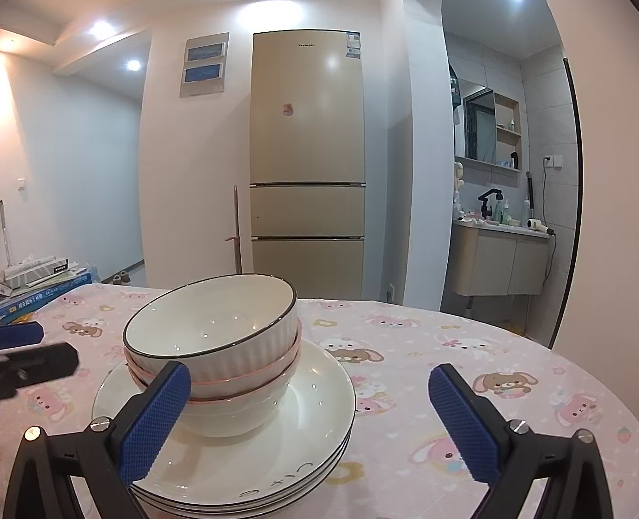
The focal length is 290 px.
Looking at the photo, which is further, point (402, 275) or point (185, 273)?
point (185, 273)

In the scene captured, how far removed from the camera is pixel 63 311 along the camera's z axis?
375 mm

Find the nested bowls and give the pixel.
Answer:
(216,343)

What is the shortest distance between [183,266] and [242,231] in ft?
1.868

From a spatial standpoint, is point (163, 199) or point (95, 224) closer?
point (163, 199)

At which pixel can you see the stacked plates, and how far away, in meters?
(262,472), 0.154 meters

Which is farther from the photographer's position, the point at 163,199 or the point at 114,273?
the point at 114,273

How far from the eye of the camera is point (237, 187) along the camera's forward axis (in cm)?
147.7

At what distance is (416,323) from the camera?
16.50 inches

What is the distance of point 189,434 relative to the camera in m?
0.174

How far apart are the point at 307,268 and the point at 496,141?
1654mm

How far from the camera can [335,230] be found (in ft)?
4.207

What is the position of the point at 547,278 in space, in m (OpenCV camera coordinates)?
(1.654, 0.093, 1.560)

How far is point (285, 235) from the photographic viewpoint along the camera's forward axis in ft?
4.203

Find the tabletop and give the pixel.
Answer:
[443, 424]

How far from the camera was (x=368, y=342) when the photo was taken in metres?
0.362

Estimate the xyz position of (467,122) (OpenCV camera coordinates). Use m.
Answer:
(1.032, -0.972, 1.615)

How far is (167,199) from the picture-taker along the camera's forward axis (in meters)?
1.663

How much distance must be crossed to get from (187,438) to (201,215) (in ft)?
5.607

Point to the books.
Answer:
(45, 292)

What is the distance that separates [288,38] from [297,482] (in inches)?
59.73
